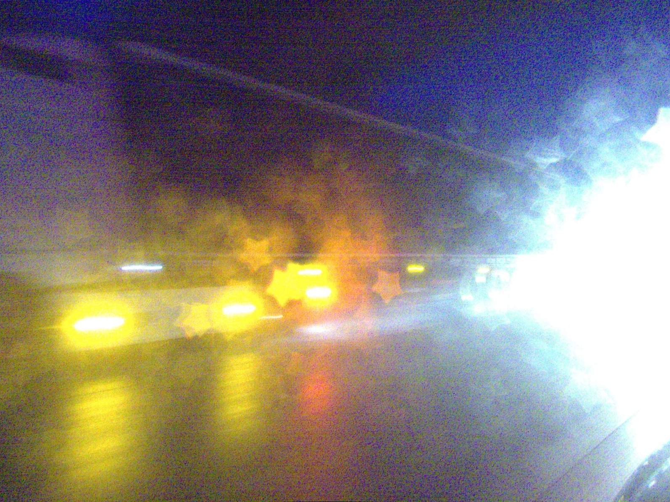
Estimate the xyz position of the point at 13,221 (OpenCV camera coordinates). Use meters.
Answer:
(-3.51, -0.32, 4.51)

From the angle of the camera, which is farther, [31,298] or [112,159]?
[112,159]

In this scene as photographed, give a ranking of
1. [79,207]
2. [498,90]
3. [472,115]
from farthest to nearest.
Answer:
[79,207] → [498,90] → [472,115]

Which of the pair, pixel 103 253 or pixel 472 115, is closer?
pixel 472 115

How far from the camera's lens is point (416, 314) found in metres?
9.36

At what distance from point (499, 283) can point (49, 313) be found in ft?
34.1

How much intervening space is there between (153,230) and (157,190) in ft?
1.72

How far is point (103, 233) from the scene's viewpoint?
16.8 ft

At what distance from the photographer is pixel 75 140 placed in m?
4.93

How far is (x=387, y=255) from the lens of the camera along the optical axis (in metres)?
8.39

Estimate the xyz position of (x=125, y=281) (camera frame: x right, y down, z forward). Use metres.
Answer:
(-2.70, 0.38, 5.34)

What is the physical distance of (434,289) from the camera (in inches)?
373

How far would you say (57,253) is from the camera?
15.7 ft

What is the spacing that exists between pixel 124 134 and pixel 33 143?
3.25 feet

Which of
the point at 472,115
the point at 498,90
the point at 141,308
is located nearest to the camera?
the point at 472,115

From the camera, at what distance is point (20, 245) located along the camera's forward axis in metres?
4.58

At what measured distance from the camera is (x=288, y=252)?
6.80 metres

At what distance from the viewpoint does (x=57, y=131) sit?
15.8ft

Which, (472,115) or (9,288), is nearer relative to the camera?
(472,115)

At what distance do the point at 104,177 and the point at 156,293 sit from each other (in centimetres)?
156

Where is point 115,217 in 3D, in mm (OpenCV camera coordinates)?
(-2759, -406, 5202)

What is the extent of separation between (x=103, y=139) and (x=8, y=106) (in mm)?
959

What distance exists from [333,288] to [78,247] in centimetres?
411
